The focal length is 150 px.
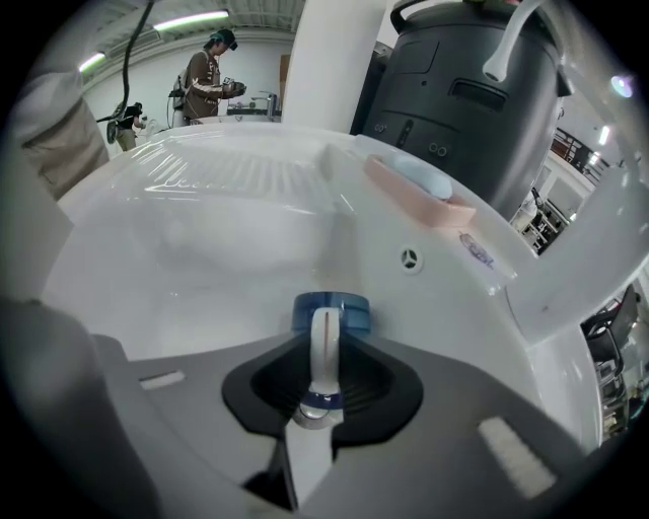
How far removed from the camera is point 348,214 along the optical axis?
0.672 ft

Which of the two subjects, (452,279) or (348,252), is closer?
(452,279)

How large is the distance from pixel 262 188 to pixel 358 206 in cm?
12.7

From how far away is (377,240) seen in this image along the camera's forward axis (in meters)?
0.164

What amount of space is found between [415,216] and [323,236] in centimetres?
11.2

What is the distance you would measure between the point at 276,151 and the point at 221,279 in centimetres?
25.6

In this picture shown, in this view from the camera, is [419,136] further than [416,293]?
Yes

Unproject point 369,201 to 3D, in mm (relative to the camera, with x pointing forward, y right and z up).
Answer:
(177, 53, 69)

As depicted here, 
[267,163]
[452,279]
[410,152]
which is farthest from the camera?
[410,152]

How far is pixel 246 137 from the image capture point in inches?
9.03

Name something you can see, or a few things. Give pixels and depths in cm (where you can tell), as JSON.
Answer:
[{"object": "sink", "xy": [202, 234], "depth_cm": 14.5}, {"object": "cup", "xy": [355, 313]}, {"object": "soap dish", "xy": [420, 191], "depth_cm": 11.5}]

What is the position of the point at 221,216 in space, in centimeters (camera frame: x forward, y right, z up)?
(14.7, -11.5, 4.6)

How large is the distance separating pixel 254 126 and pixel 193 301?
1.105 feet

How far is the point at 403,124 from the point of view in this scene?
31.6 cm

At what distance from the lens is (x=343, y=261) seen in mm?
207

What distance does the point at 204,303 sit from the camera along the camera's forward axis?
148mm

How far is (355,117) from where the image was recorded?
0.424 metres

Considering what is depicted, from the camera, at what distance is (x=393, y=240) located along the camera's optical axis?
14.6 cm
